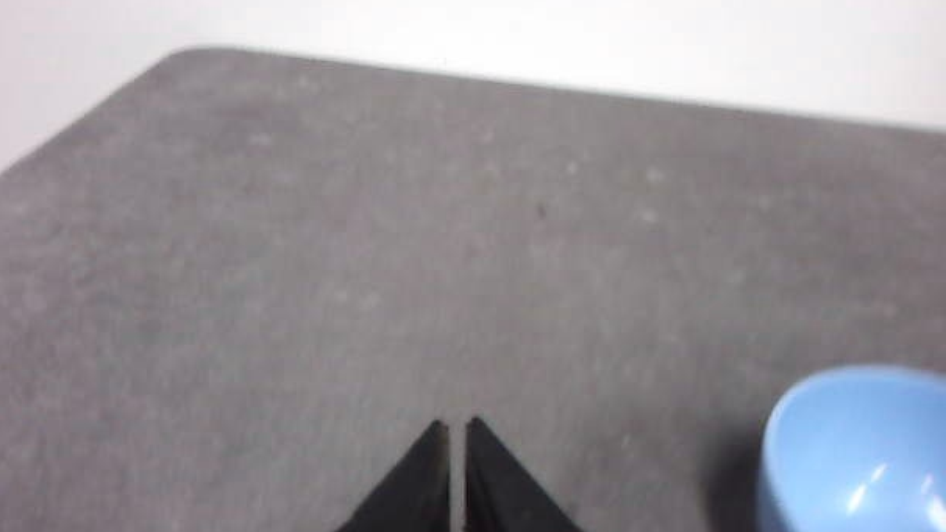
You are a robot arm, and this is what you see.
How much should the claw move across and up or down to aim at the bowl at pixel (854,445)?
15.6 cm to the right, 9.3 cm down
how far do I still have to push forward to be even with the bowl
13.5 cm
